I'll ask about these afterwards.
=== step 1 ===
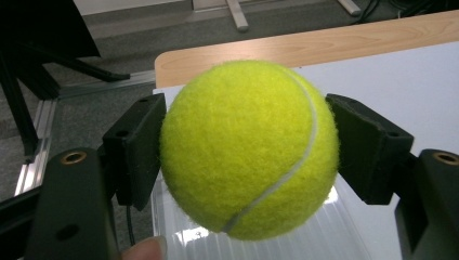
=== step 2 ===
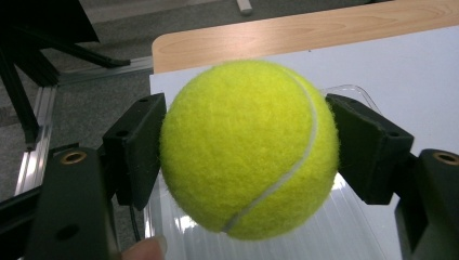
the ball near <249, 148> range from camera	7.7 cm
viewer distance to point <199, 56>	33.2 cm
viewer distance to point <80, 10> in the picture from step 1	157.3 cm
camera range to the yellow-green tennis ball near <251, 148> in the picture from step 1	7.7 cm
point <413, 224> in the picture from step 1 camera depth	6.8 cm
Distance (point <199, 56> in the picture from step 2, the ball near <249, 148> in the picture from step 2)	28.3 cm
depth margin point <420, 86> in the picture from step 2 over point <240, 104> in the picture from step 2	18.9 cm
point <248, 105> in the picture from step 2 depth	8.1 cm
